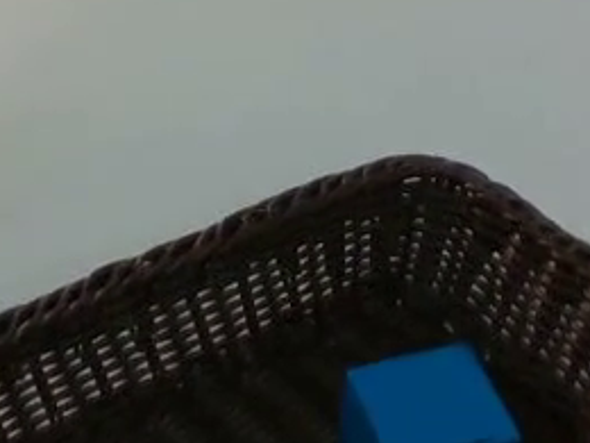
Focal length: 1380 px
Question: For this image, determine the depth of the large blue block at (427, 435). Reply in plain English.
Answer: That's 500 millimetres.

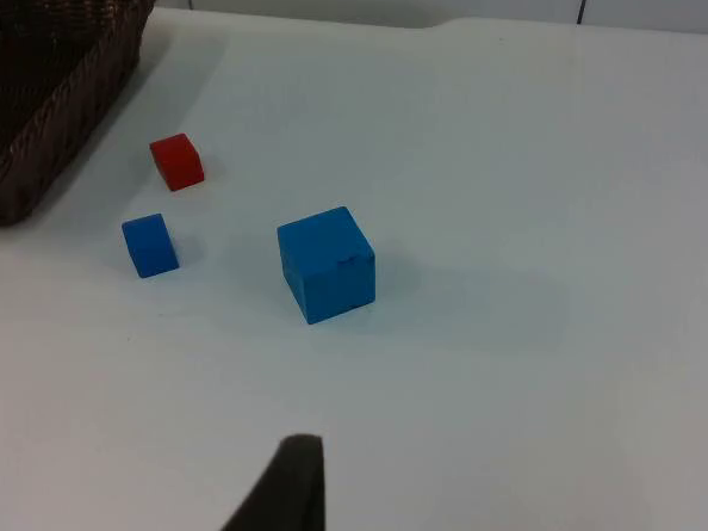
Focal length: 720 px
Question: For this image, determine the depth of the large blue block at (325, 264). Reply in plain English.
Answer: That's 453 millimetres.

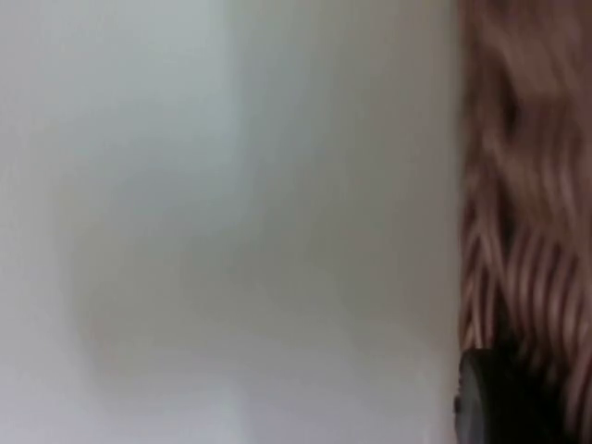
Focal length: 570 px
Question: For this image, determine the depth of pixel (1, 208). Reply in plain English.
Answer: That's 104 millimetres.

